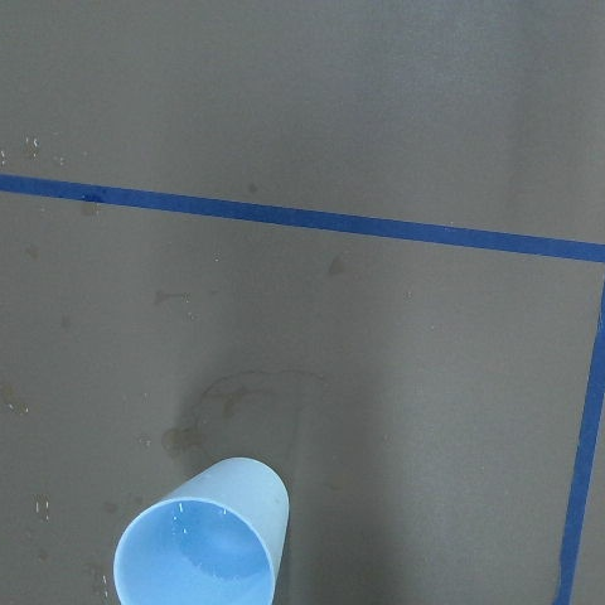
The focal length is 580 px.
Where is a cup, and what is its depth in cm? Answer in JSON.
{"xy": [204, 547], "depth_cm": 33.5}
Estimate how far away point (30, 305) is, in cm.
35.0
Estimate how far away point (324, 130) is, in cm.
32.6
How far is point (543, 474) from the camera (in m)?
0.336
